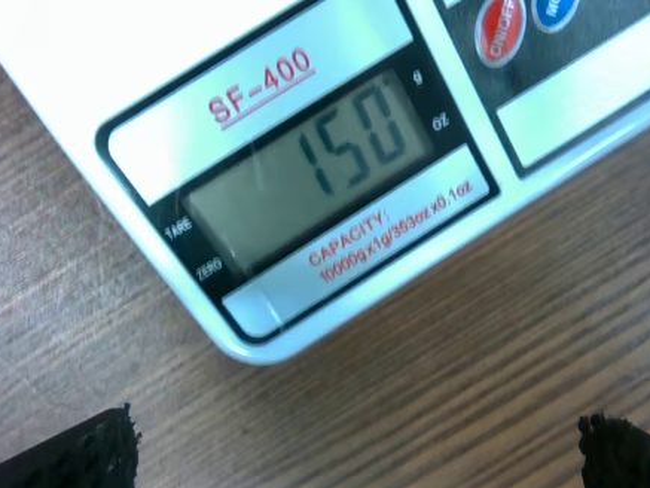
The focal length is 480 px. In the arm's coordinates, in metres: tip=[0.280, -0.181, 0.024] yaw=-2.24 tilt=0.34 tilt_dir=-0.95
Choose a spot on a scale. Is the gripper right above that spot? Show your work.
Scale: pixel (305, 140)
Where the gripper would land: (355, 376)
Error right in the image ~ -0.012 m
Error up in the image ~ 0.059 m
Image right, in the arm's axes = (cos(yaw), sin(yaw)) = (cos(-2.24), sin(-2.24)) = (-0.620, -0.784)
Image up, in the arm's axes = (-sin(yaw), cos(yaw)) = (0.784, -0.620)
Move = error right * image right + error up * image up = -0.012 * (-0.620, -0.784) + 0.059 * (0.784, -0.620) = (0.054, -0.027) m
Target = tip + move = (0.280, -0.181) + (0.054, -0.027) = (0.334, -0.208) m
Distance to move = sqrt(0.054**2 + (-0.027)**2) = 0.060 m
Lined up (within 0.02 m)? 0.060 >= 0.02, so no
